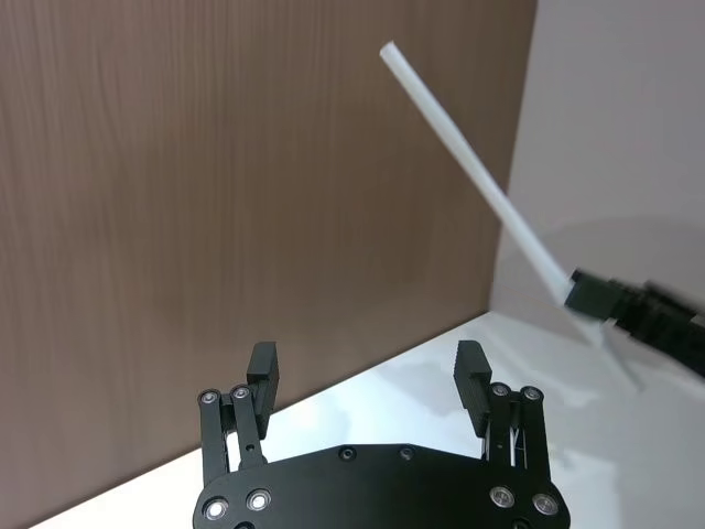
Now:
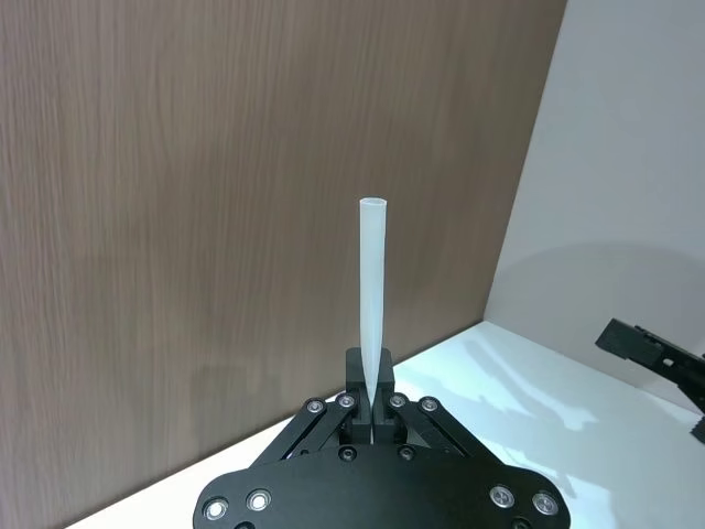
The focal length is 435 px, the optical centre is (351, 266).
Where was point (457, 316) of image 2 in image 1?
[458, 307]
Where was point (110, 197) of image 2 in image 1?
[64, 192]
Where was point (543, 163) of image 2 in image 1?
[531, 144]
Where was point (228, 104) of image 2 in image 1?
[176, 98]
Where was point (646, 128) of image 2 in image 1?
[630, 96]
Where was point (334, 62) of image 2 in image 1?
[283, 53]
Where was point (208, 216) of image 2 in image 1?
[168, 208]
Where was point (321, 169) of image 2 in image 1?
[283, 159]
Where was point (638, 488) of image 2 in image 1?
[645, 465]
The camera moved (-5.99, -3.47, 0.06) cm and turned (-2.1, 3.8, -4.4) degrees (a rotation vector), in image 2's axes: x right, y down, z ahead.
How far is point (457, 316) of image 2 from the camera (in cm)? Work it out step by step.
In image 1: (458, 307)
Lens distortion: small
Without the rotation = (458, 307) rotated by (2.1, -3.8, 4.4) degrees = (425, 297)
Shift in x = 425 - 457 = -32 px
Pixels from centre = 425 - 351 = 74 px
Depth = (focal length · move right - pixels from centre · move ahead) / shift = (435 · (-5.99) - 74 · 0.06) / (-32) = (-2605.65 - 4.44) / (-32) = -2610.09 / (-32) = 81.6 cm
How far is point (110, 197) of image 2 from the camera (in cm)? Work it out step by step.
In image 1: (64, 192)
Lens distortion: small
Without the rotation = (64, 192) rotated by (2.1, -3.8, 4.4) degrees = (26, 147)
Shift in x = 26 - 110 = -84 px
Pixels from centre = 26 - 351 = -325 px
Depth = (focal length · move right - pixels from centre · move ahead) / shift = (435 · (-5.99) - (-325) · 0.06) / (-84) = (-2605.65 - (-19.5)) / (-84) = -2586.15 / (-84) = 30.8 cm
